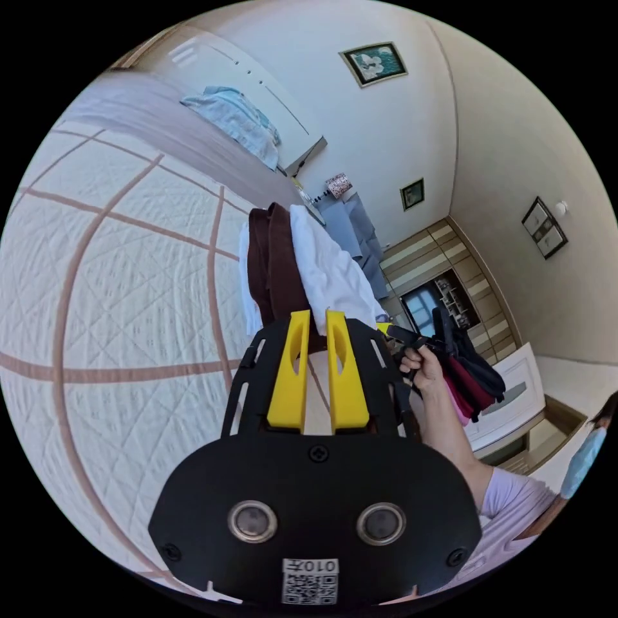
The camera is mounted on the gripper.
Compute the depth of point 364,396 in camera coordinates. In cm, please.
6.9
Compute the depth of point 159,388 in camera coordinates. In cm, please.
13.7
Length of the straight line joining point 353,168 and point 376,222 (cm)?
115.2
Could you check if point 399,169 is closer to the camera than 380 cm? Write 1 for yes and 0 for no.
1
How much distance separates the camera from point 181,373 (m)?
0.165
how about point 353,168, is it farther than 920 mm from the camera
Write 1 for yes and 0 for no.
1
